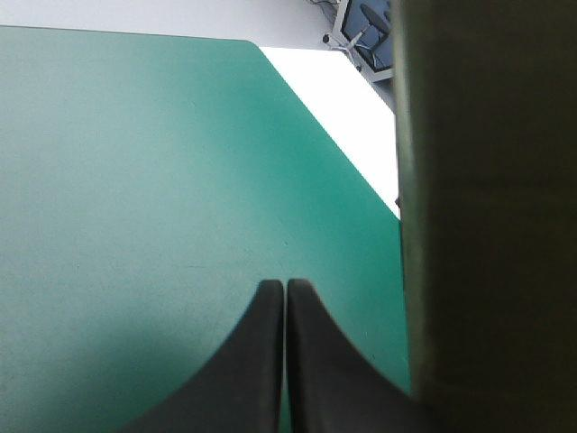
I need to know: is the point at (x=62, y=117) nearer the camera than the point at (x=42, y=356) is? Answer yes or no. no
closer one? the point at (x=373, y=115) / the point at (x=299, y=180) Looks like the point at (x=299, y=180).
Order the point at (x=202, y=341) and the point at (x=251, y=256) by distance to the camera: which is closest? That's the point at (x=202, y=341).
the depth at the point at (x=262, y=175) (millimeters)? I'd say 653 mm.
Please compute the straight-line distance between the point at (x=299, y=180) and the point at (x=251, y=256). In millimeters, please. About 203 mm.
